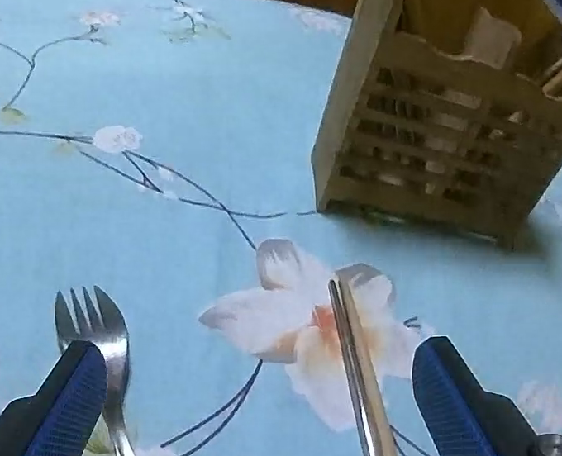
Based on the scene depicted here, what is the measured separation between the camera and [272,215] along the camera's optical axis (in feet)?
1.20

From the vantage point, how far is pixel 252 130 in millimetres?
435

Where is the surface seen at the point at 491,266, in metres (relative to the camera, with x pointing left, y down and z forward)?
(-0.173, 0.032, 0.407)

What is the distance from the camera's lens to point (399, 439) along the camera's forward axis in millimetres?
272

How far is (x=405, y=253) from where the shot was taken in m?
0.38

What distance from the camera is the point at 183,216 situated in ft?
1.12

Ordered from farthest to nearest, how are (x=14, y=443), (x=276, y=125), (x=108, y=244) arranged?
1. (x=276, y=125)
2. (x=108, y=244)
3. (x=14, y=443)

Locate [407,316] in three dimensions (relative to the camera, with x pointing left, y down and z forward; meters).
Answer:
(-0.083, 0.059, 0.337)

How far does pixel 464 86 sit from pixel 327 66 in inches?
10.99

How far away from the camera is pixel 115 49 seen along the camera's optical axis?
476 mm

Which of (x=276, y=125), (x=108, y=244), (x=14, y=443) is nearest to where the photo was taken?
(x=14, y=443)

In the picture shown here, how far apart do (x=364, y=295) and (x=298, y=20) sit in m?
0.46

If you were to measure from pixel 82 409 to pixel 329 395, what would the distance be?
0.20 meters

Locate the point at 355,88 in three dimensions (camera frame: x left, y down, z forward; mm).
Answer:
(-49, -91, 333)

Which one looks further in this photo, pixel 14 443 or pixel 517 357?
pixel 517 357

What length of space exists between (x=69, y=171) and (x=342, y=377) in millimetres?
225

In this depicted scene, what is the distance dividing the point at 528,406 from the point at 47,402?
327mm

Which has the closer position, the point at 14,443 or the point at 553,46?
the point at 14,443

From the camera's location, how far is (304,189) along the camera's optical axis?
1.303 ft

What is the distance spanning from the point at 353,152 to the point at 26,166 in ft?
0.74

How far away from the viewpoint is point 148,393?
25.0 centimetres

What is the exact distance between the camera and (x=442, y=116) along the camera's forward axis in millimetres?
336

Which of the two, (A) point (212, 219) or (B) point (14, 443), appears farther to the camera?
(A) point (212, 219)
